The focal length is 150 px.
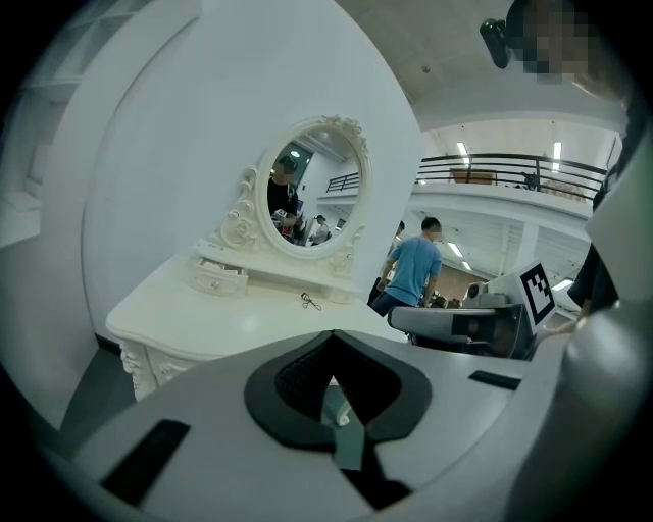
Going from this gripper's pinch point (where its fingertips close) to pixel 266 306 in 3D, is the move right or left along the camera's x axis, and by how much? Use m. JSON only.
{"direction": "left", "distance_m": 0.210}

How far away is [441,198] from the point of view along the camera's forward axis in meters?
2.31

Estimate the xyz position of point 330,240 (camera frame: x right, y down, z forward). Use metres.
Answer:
(0.012, -0.105, 0.795)

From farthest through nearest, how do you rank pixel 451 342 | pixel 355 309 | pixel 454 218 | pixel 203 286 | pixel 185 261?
pixel 454 218 → pixel 355 309 → pixel 185 261 → pixel 203 286 → pixel 451 342

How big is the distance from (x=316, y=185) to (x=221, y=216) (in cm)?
43.9

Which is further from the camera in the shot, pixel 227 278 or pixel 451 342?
pixel 227 278

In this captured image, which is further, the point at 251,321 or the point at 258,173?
the point at 258,173

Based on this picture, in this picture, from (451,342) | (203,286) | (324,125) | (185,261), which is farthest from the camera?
(324,125)

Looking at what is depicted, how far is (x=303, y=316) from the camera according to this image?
0.52 metres

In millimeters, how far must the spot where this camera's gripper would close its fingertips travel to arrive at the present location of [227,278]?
427

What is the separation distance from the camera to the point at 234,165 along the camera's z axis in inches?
19.61

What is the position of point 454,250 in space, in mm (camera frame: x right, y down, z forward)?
(3676, -285, 3732)

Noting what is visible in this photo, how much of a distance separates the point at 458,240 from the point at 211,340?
16.447 feet

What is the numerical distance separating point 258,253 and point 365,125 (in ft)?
2.69

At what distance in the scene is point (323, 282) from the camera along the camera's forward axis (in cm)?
68.5

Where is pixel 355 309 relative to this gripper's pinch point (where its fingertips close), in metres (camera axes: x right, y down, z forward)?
(0.135, 0.201, 0.654)

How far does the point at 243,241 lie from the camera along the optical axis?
57.5 cm

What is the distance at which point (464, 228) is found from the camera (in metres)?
2.82

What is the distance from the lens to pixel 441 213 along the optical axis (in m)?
2.60

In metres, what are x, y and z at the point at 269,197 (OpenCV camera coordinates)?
(-0.241, -0.263, 0.596)

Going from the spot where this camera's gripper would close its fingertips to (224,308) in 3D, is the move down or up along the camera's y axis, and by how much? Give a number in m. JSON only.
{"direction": "down", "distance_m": 0.082}

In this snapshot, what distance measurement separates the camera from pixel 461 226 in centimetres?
278.0

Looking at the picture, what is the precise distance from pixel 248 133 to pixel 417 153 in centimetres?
110.6

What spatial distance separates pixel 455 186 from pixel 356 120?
8.598 feet

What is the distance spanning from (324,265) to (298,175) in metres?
0.45

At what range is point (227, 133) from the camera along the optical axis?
44.0 cm

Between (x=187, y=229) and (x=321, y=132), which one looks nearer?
(x=187, y=229)
